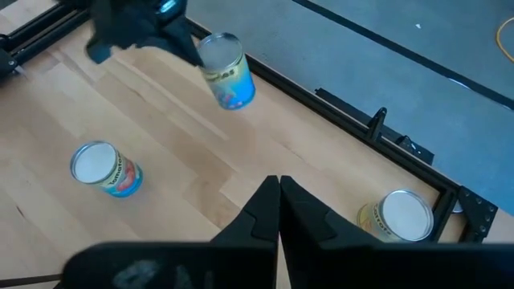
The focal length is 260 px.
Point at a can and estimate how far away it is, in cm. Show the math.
Pixel: (226, 71)
Edges: (213, 34), (238, 108)
Size in pixels = sqrt((238 - 213)^2 + (108 - 34)^2) = 78 px
True size ≈ 11.3 cm
Distance from the camera = focal length * true size / size in pixels = 260 * 11.3 / 78 = 37.7 cm
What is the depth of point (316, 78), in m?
1.56
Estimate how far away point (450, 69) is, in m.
1.60
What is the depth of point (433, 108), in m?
1.48
